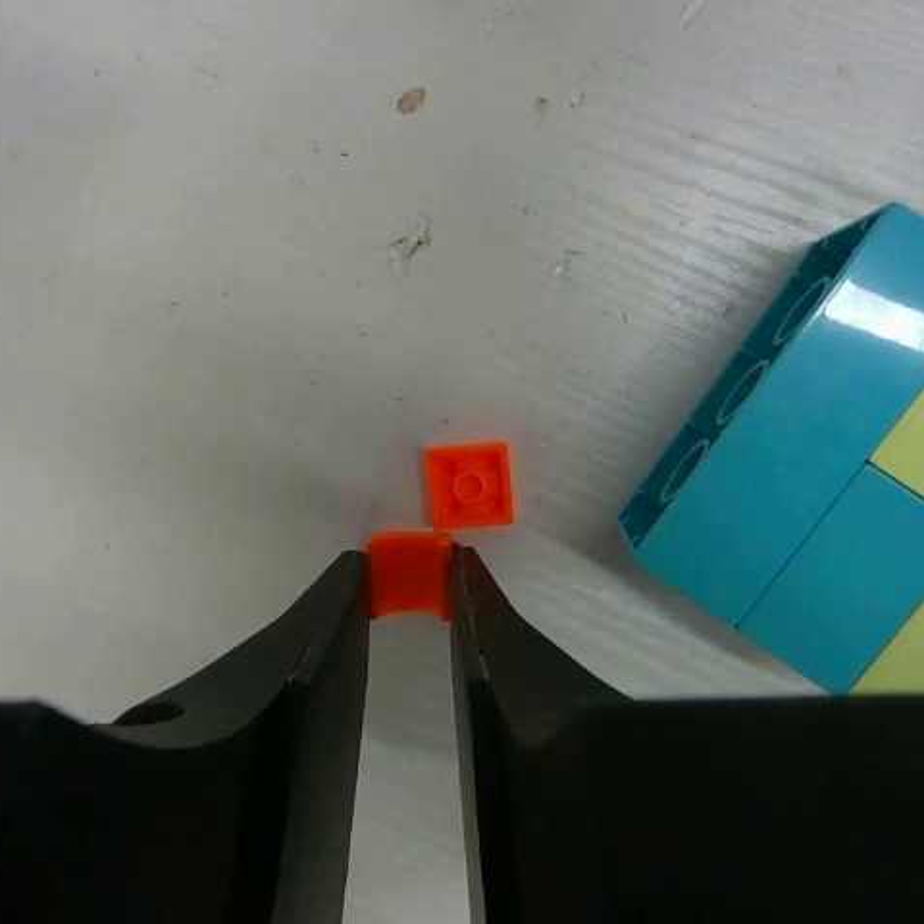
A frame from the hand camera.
**Question:** So how long's the small teal-blue brick at x=884, y=547?
**Answer:** Approximately 31 mm.

**Question:** How wide do my fingers need to spread to hold the small teal-blue brick at x=884, y=547?
**Answer:** Looks like 19 mm.

